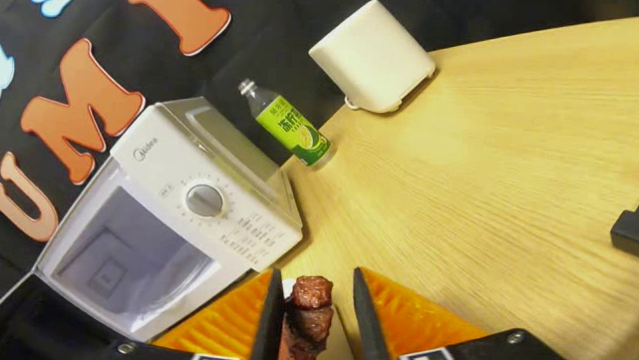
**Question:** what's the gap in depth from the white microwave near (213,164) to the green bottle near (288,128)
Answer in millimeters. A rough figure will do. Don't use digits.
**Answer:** one hundred eighty-nine millimetres

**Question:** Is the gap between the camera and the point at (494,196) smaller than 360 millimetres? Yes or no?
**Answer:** yes

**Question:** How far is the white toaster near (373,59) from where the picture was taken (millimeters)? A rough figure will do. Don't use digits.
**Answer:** three hundred ninety-nine millimetres

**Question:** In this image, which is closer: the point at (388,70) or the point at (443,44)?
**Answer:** the point at (388,70)

